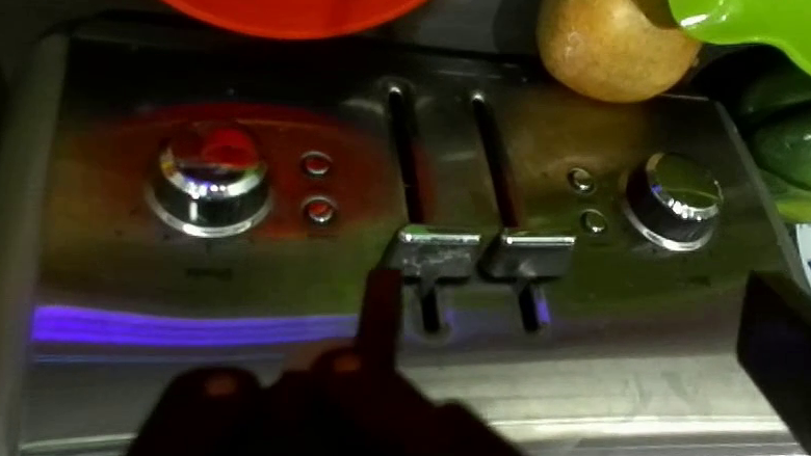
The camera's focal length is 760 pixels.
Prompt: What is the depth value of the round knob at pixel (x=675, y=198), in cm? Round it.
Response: about 27cm

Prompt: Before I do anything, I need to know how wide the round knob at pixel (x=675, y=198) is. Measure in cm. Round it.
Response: about 3cm

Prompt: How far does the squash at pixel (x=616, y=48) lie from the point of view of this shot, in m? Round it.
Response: about 0.27m

